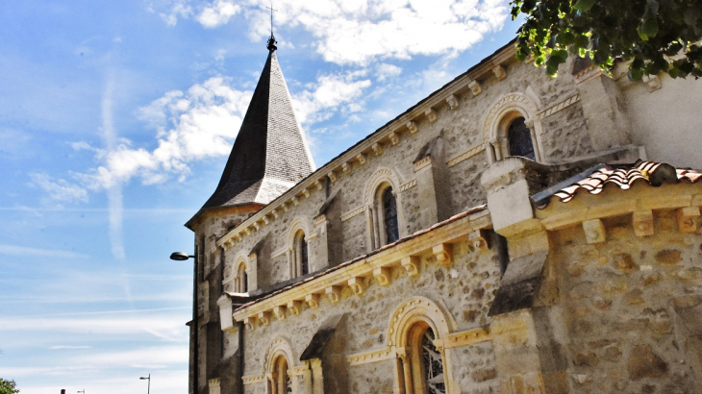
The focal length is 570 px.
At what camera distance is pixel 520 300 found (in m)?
6.40

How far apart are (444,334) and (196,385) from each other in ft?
23.3

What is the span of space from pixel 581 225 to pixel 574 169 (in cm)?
170

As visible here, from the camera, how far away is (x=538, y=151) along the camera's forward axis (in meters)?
10.6

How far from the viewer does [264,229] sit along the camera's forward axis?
65.0 ft

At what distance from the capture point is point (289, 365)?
39.1ft

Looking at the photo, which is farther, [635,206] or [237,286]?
[237,286]

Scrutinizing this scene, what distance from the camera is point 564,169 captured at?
7.87m

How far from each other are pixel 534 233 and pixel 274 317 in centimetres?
741

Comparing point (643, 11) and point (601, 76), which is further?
point (601, 76)

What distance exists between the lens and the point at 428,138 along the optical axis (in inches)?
522

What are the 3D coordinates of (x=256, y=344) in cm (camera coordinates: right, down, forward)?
(-223, 348, 1337)

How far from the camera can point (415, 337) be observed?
30.1ft

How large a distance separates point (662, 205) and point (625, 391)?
204 centimetres

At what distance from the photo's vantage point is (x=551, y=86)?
34.6 ft

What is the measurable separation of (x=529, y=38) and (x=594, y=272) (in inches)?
109

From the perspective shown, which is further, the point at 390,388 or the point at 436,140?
the point at 436,140

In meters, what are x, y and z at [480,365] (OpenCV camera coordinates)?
(1.76, 2.30, 7.74)

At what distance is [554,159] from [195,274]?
27.6ft

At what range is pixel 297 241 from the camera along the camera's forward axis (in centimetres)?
1805

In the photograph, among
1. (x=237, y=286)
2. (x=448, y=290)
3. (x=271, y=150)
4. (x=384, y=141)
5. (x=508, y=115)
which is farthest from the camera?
(x=271, y=150)

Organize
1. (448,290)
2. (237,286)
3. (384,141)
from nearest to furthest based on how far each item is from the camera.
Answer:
(448,290)
(384,141)
(237,286)

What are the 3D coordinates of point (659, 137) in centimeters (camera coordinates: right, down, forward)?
(479, -92, 882)
